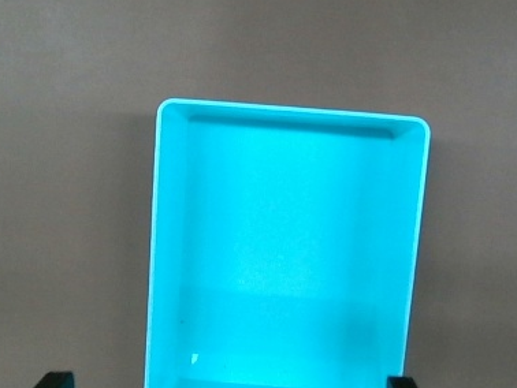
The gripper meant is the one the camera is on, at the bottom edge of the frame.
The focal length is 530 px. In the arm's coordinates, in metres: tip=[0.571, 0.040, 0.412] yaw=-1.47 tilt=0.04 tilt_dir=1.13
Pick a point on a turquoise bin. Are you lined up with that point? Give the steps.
Turquoise bin: at (286, 212)
Going straight down, the gripper lands at: (270, 213)
Error right in the image ≈ 0.018 m
Error up in the image ≈ 0.001 m
Image right, in the arm's axes = (cos(yaw), sin(yaw)) = (cos(-1.47), sin(-1.47)) = (0.101, -0.995)
Image up, in the arm's axes = (-sin(yaw), cos(yaw)) = (0.995, 0.101)
Move = error right × image right + error up × image up = 0.018 × (0.101, -0.995) + 0.001 × (0.995, 0.101) = (0.003, -0.018) m
Target = tip + move = (0.571, 0.040) + (0.003, -0.018) = (0.574, 0.022) m
Length of the move = √(0.003² + (-0.018)²) = 0.018 m
Lined up (within 0.02 m)? 0.018 < 0.02, so yes
